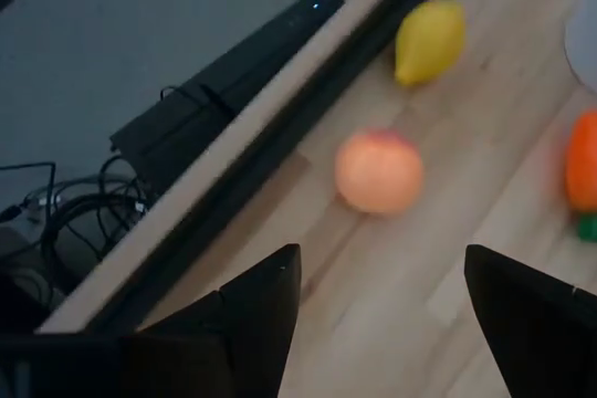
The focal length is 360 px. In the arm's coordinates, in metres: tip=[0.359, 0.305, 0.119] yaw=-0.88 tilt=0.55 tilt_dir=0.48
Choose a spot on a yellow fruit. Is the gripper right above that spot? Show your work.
Yellow fruit: at (432, 29)
Going straight down, the gripper lands at: (345, 268)
Error right in the image ≈ 0.050 m
Error up in the image ≈ 0.145 m
Image right, in the arm's axes = (cos(yaw), sin(yaw)) = (cos(-0.88), sin(-0.88)) = (0.637, -0.771)
Image up, in the arm's axes = (-sin(yaw), cos(yaw)) = (0.771, 0.637)
Move = error right * image right + error up * image up = 0.050 * (0.637, -0.771) + 0.145 * (0.771, 0.637) = (0.144, 0.054) m
New position = tip + move = (0.359, 0.305) + (0.144, 0.054) = (0.503, 0.359) m
Distance to move = sqrt(0.144^2 + 0.054^2) = 0.154 m
Lined up (within 0.02 m)? 0.154 >= 0.02, so no
